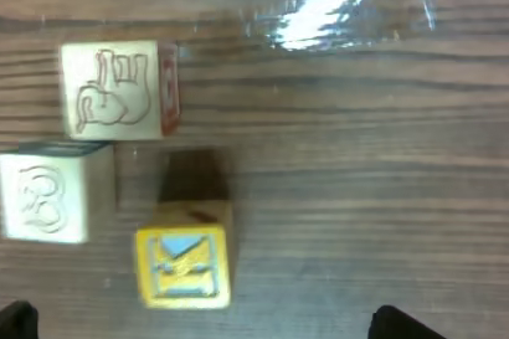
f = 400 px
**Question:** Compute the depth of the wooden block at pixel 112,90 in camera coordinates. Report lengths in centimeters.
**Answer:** about 12.3 cm

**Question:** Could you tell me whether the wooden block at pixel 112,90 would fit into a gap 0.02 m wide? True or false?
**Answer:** false

